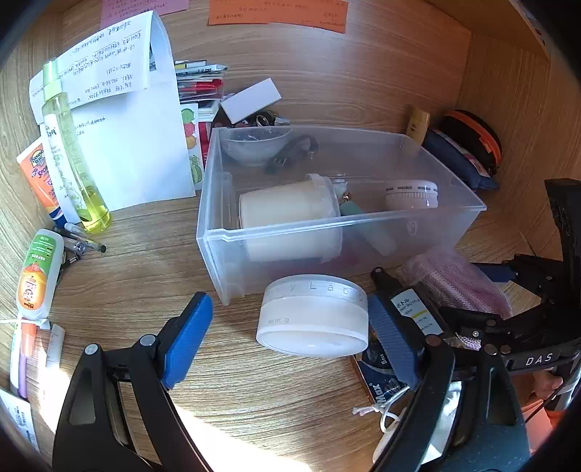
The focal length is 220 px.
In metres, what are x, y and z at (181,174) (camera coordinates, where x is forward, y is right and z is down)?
(0.228, -0.125, -0.069)

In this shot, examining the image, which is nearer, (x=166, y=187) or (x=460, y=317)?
(x=460, y=317)

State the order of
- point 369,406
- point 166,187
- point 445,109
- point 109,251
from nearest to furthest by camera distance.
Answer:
1. point 369,406
2. point 109,251
3. point 166,187
4. point 445,109

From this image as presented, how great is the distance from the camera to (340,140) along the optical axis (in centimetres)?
25.3

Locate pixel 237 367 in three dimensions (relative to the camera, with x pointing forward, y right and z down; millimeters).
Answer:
(129, -36, 90)

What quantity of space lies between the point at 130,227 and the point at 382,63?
46.2cm

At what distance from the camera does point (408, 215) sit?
0.136 meters

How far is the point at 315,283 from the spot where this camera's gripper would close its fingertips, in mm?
32

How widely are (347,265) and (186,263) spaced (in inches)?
5.50

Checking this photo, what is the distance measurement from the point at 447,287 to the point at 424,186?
10.6 centimetres

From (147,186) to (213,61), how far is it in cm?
20.4

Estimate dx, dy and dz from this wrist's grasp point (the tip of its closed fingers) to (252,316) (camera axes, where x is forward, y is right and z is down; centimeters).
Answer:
(2.7, -2.8, 2.6)

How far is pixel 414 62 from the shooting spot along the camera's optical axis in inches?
11.09

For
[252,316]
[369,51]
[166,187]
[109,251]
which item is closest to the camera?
[252,316]

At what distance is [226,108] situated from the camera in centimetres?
23.7

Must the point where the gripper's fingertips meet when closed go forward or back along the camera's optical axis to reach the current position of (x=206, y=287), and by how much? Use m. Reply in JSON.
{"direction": "forward", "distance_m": 0.041}

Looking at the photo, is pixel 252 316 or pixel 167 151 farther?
pixel 167 151

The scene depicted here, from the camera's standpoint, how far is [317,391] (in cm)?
12.1

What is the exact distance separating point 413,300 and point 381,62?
0.388 meters

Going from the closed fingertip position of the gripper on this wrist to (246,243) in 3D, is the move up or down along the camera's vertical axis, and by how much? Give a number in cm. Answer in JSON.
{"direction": "up", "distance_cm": 3.1}

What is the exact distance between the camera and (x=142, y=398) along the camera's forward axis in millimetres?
40

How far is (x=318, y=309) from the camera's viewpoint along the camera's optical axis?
96 mm

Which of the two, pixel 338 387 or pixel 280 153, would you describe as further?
pixel 280 153

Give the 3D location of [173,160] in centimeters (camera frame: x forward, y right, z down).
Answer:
(21.2, -13.0, -8.2)

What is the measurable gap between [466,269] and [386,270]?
7.7 cm

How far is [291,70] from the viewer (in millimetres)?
278

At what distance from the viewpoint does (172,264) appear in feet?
0.599
